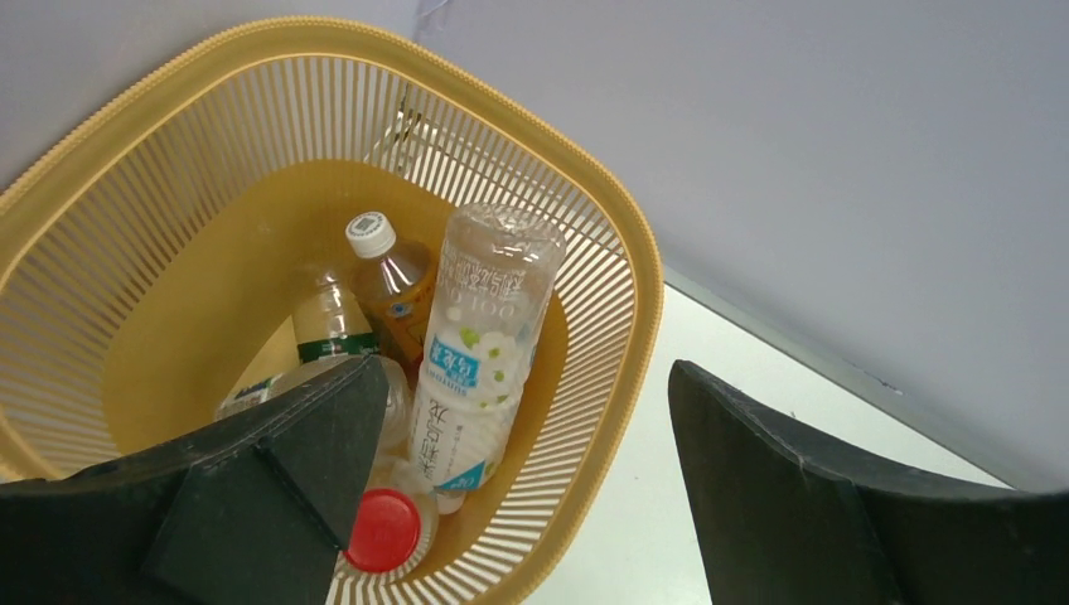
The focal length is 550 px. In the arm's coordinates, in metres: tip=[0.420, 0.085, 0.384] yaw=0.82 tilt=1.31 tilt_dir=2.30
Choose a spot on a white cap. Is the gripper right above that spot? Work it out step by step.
White cap: pixel (368, 232)
Where the gripper would land: (435, 456)
Offset right in the picture ≈ -0.054 m
Offset up in the picture ≈ 0.150 m
Picture right, in the arm's axes = (cos(yaw), sin(yaw)) = (cos(0.82), sin(0.82)) = (0.682, 0.731)
Picture up, in the arm's axes = (-sin(yaw), cos(yaw)) = (-0.731, 0.682)
Move = offset right × picture right + offset up × picture up = -0.054 × (0.682, 0.731) + 0.150 × (-0.731, 0.682) = (-0.146, 0.063) m
Target = tip + move = (0.420, 0.085) + (-0.146, 0.063) = (0.274, 0.148) m
Length of the move = √((-0.146)² + 0.063²) = 0.159 m
Lined up (within 0.02 m)? 0.159 ≥ 0.02, so no
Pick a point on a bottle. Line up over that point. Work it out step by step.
Bottle: pixel (506, 246)
Where the gripper would land: (435, 456)
Offset right in the picture ≈ 0.015 m
Offset up in the picture ≈ 0.089 m
Picture right, in the arm's axes = (cos(yaw), sin(yaw)) = (cos(0.82), sin(0.82)) = (0.682, 0.731)
Picture up, in the arm's axes = (-sin(yaw), cos(yaw)) = (-0.731, 0.682)
Move = offset right × picture right + offset up × picture up = 0.015 × (0.682, 0.731) + 0.089 × (-0.731, 0.682) = (-0.055, 0.072) m
Target = tip + move = (0.420, 0.085) + (-0.055, 0.072) = (0.365, 0.157) m
Length of the move = √((-0.055)² + 0.072²) = 0.091 m
Lined up before moving (within 0.02 m)? 0.091 ≥ 0.02, so no
